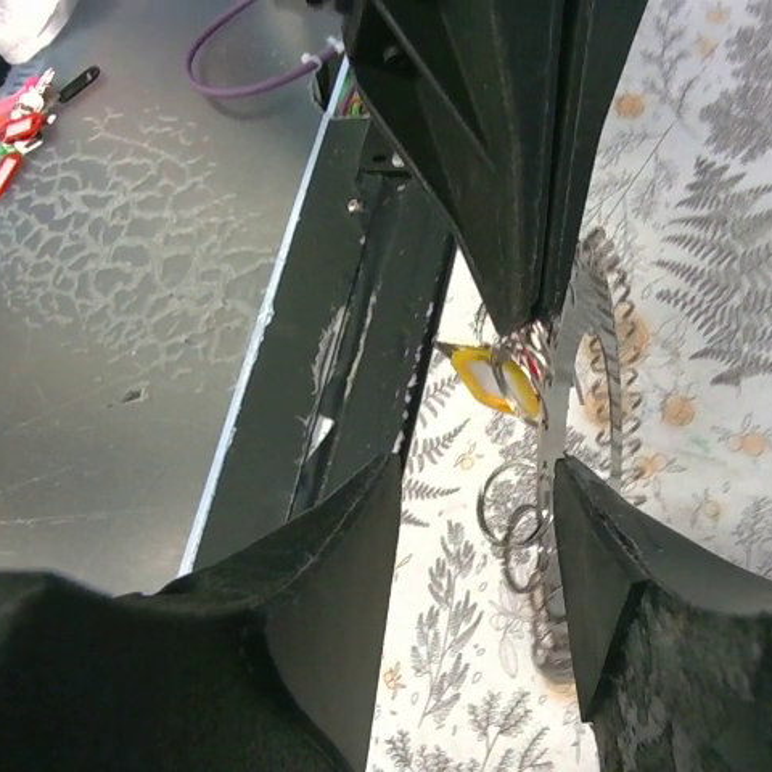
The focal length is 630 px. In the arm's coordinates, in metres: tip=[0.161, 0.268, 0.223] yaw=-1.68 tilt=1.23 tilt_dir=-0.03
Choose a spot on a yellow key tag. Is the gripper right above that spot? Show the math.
Yellow key tag: at (517, 398)
Where the gripper would land: (571, 558)
Offset right in the image ~ 0.009 m (measured in the arm's xy plane; from this camera angle, the point appears left of the landing spot)
Offset up in the image ~ 0.020 m
Image right, in the arm's axes = (cos(yaw), sin(yaw)) = (cos(-1.68), sin(-1.68)) = (-0.109, -0.994)
Image up, in the arm's axes = (-sin(yaw), cos(yaw)) = (0.994, -0.109)
Move = offset right * image right + offset up * image up = 0.009 * (-0.109, -0.994) + 0.020 * (0.994, -0.109) = (0.019, -0.011) m
New position = tip + move = (0.161, 0.268) + (0.019, -0.011) = (0.180, 0.257) m
Length of the move = sqrt(0.019**2 + (-0.011)**2) = 0.022 m
Lined up (within 0.02 m)? 0.022 >= 0.02, so no
